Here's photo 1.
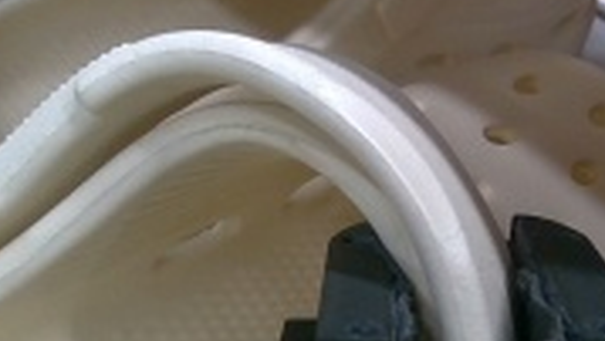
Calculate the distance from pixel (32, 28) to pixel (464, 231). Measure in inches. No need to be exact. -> 7
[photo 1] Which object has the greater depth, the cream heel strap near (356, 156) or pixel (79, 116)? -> pixel (79, 116)
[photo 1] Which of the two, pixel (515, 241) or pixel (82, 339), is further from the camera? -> pixel (82, 339)
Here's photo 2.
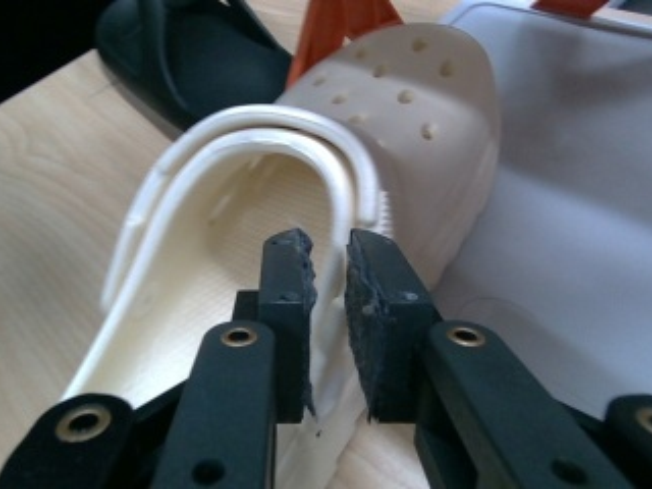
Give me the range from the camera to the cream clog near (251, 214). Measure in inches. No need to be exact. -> 7
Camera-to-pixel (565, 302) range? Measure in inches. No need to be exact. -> 8
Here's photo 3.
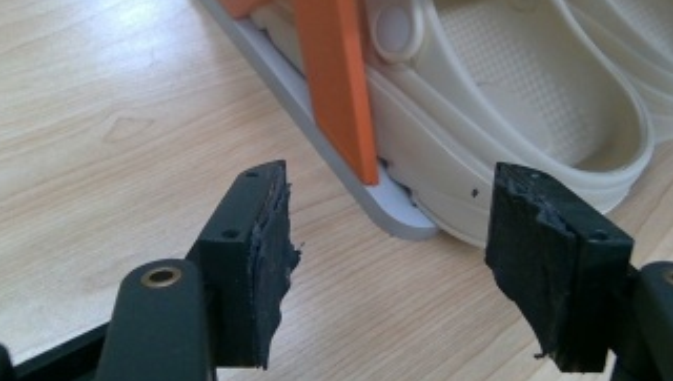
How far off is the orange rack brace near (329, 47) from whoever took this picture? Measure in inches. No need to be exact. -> 7
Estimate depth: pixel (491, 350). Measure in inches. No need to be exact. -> 7
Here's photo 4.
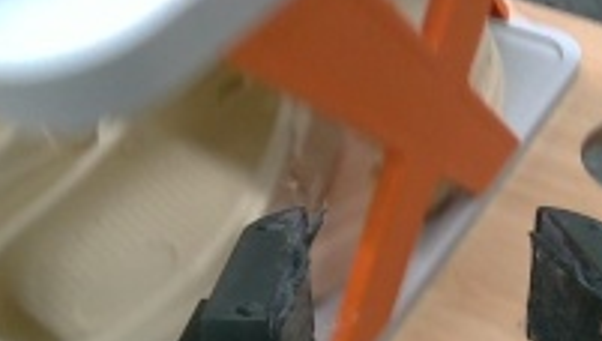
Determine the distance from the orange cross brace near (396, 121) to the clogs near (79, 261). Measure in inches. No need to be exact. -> 5
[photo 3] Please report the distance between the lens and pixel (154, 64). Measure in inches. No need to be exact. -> 8
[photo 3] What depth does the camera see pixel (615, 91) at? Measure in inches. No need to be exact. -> 7
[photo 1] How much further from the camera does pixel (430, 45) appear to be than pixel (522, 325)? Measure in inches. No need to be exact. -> 6
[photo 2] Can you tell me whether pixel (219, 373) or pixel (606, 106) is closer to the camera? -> pixel (219, 373)
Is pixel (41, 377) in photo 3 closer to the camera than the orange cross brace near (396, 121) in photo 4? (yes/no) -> Yes
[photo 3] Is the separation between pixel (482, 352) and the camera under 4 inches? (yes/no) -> No
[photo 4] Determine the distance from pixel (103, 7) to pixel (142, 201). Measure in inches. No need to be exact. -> 6
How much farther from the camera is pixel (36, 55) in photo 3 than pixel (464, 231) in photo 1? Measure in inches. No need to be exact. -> 5
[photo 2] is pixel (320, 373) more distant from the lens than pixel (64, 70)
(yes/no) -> No
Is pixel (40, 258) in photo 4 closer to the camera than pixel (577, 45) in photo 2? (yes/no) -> Yes
